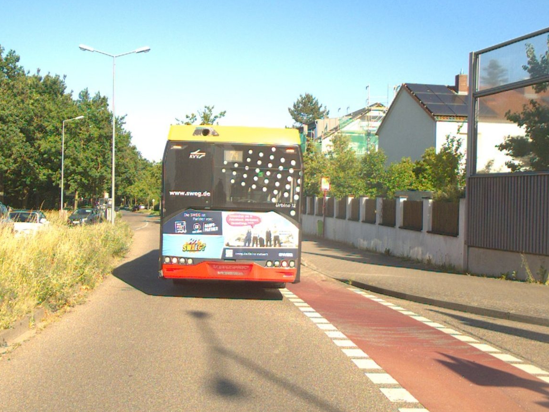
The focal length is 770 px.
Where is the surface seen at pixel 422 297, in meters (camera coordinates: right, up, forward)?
(2.94, -1.74, 15.46)

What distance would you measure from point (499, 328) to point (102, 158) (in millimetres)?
61904

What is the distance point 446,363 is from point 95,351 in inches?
152

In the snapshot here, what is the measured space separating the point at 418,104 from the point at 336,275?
22.2 meters

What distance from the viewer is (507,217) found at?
18823 millimetres

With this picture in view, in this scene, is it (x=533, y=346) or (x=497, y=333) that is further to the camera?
(x=497, y=333)

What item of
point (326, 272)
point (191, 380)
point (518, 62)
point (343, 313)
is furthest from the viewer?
point (326, 272)

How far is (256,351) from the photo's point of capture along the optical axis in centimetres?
888

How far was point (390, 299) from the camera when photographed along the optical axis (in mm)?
15528

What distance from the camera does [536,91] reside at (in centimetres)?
1826

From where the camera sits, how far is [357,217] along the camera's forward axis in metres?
33.7

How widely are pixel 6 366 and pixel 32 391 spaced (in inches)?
42.8

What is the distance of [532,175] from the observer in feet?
58.9

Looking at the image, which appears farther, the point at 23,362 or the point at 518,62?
the point at 518,62

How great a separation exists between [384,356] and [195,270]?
510cm

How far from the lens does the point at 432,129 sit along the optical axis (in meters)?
39.2

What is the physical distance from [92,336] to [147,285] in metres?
6.61

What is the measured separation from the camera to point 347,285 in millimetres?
18337

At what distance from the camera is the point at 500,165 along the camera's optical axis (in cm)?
1947

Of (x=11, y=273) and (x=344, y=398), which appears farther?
(x=11, y=273)

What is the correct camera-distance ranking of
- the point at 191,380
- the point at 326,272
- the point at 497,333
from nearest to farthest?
the point at 191,380 < the point at 497,333 < the point at 326,272

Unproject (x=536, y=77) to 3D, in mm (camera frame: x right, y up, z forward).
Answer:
(6072, 2840, 18208)

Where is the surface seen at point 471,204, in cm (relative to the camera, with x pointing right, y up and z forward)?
(515, 5, 2039)
